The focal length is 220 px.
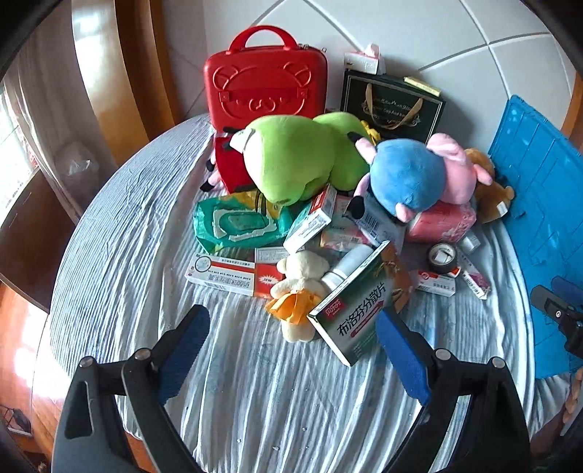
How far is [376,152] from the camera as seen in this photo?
0.796ft

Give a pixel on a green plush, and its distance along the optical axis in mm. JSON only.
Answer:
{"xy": [295, 156], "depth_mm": 261}

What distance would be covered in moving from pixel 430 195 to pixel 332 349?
0.700ft

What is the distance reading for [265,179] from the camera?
26.7 cm

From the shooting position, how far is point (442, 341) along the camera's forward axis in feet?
0.782

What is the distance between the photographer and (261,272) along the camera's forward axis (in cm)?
29.2

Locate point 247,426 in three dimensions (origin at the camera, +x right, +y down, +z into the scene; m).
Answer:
(-0.049, 0.209, 0.191)

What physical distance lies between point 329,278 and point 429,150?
208 mm

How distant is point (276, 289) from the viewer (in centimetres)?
26.4

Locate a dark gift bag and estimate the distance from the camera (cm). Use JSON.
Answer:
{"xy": [394, 106], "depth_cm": 45.0}

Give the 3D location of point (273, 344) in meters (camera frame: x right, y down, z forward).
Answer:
(-0.021, 0.119, 0.252)

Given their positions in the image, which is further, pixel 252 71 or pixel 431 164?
pixel 252 71

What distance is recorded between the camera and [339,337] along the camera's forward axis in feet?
0.746

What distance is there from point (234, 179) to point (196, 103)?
1.896 ft

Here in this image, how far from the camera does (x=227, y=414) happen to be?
199mm

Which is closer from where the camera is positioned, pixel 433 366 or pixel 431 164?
pixel 433 366

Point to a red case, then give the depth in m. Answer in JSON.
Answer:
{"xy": [266, 87], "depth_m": 0.412}

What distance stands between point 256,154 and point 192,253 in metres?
0.179

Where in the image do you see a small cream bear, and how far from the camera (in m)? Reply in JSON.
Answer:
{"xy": [299, 284], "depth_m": 0.261}

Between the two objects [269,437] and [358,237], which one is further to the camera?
[358,237]

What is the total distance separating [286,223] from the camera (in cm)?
32.0
